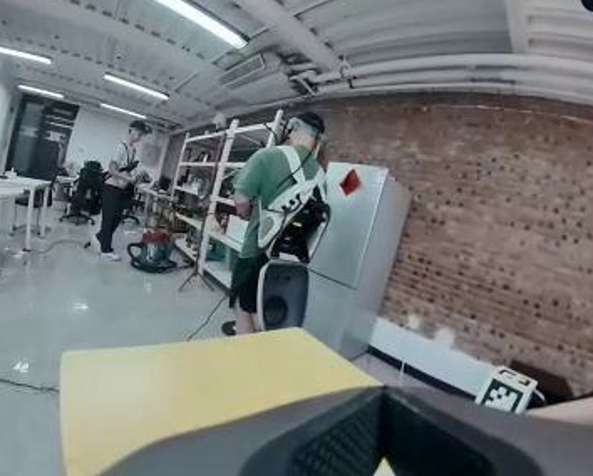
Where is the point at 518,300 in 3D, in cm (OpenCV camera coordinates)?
(149.8, 42.3, 125.9)

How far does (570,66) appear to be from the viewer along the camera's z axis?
2.669ft

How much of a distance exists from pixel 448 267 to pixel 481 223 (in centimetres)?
42.9

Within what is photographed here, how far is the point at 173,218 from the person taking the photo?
459.6cm

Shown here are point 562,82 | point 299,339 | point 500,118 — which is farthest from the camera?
point 500,118

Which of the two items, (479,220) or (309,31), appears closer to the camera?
(479,220)

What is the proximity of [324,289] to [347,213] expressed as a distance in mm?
564

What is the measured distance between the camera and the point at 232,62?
10.909 ft

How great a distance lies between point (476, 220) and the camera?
1.563 m

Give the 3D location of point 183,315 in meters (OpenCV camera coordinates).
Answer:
(-1.015, 0.655, 2.204)

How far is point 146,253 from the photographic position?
3.087 m

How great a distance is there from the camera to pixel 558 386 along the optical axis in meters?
0.889

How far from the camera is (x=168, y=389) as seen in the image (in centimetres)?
41.0

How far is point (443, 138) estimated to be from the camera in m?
1.829

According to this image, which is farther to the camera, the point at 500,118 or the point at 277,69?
the point at 277,69

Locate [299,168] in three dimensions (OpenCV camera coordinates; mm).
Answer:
(5, -356, 1311)

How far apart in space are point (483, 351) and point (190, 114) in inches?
283.66

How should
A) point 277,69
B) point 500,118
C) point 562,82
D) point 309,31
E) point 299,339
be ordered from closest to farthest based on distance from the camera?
point 299,339, point 562,82, point 500,118, point 309,31, point 277,69

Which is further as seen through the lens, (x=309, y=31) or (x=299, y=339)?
(x=309, y=31)

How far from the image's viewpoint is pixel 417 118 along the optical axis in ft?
6.645

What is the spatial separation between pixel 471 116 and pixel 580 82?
885 mm

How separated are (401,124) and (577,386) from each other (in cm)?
262.8

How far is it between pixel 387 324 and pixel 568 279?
147.6 centimetres
